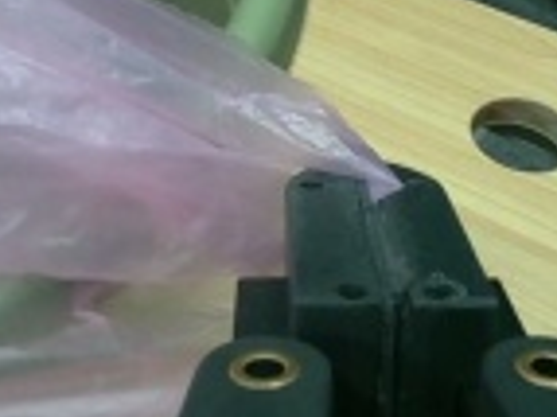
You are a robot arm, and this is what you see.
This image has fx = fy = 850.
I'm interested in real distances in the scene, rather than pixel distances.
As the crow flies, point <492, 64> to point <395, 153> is 9 cm.
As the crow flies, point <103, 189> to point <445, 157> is 29 cm.
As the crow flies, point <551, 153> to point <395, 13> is 12 cm.
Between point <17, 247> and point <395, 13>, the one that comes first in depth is point <17, 247>.
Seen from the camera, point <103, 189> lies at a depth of 11 cm.
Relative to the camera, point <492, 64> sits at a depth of 42 cm.
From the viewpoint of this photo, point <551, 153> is 39 cm away.
